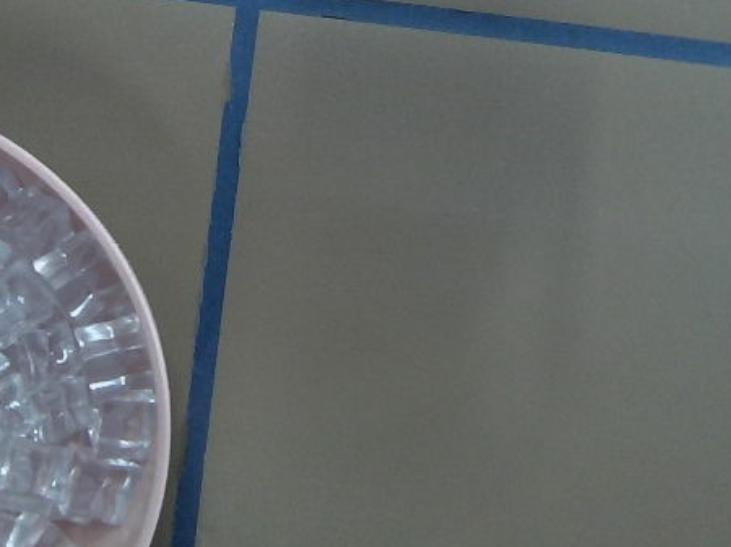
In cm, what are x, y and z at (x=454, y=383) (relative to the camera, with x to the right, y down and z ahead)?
(3.7, 4.7, 32.5)

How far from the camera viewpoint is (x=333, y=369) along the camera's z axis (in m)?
0.320

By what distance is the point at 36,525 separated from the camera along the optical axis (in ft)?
0.859

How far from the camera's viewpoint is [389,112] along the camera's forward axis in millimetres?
317

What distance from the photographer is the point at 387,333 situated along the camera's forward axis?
0.322 meters

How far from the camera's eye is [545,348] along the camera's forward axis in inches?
12.90

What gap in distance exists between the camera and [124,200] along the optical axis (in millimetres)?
309

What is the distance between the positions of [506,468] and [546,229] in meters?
0.103

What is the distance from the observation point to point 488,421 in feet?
1.073

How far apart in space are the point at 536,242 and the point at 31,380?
0.682 ft

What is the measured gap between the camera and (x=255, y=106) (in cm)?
31.2

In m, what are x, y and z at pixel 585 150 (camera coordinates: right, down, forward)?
(0.093, -0.053, 0.325)

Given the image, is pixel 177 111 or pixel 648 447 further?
pixel 648 447

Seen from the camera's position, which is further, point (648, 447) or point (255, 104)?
point (648, 447)

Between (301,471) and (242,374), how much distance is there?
4.8cm

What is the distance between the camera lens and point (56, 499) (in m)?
0.262

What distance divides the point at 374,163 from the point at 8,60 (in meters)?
0.159

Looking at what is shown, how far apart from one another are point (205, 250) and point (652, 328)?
193 mm

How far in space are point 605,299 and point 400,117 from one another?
0.117 m

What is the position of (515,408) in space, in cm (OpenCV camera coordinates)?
(6.4, 5.7, 32.8)
